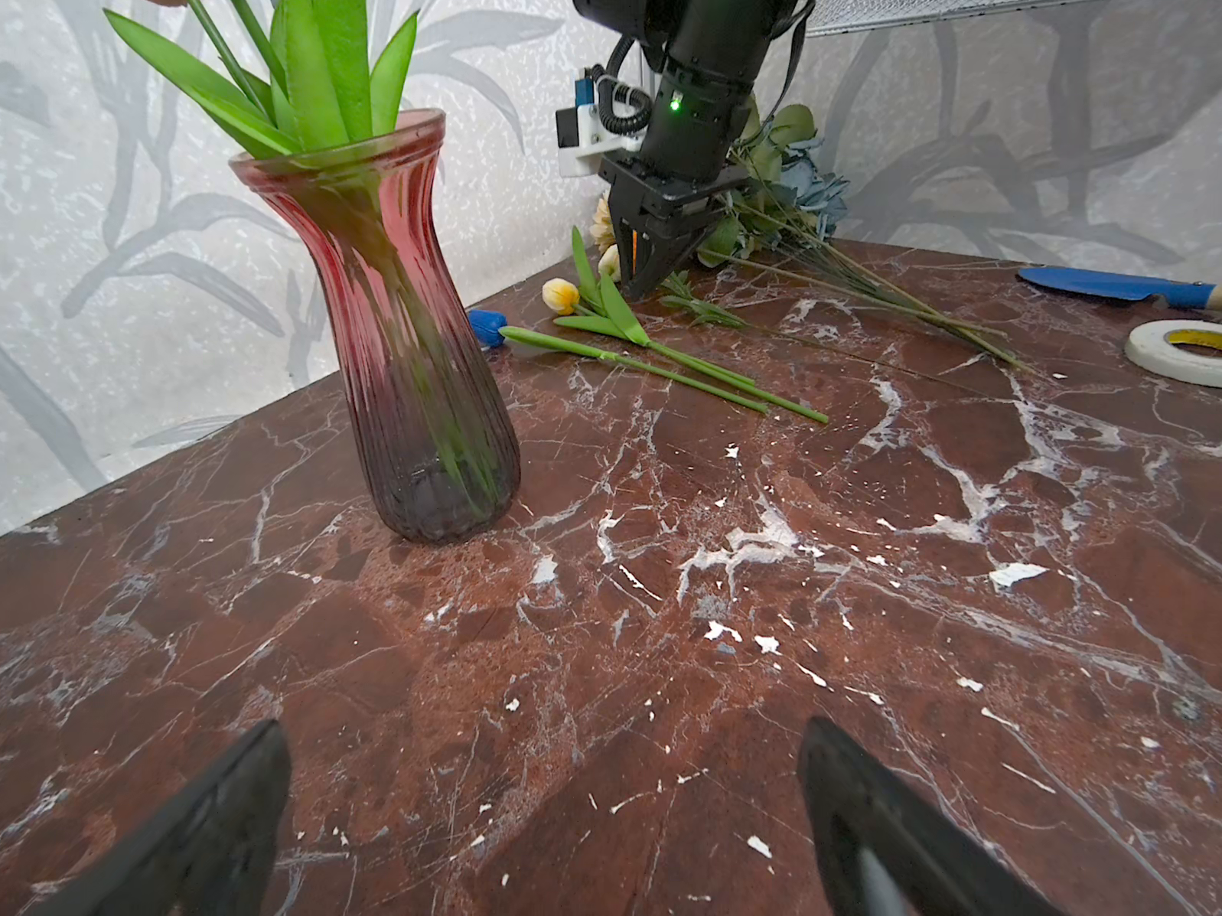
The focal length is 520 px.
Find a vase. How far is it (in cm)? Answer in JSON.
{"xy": [354, 193], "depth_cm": 22.1}
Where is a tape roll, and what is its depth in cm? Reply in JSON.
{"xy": [1150, 340], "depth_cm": 36.8}
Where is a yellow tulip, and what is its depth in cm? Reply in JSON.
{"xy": [558, 292], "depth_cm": 55.4}
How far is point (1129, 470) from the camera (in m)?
0.30
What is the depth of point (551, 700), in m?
0.25
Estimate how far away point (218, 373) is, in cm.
52.7
